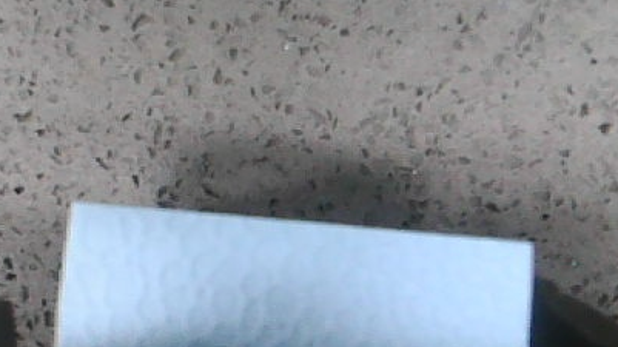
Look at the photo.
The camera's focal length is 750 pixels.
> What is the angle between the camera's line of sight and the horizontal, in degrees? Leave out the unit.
82
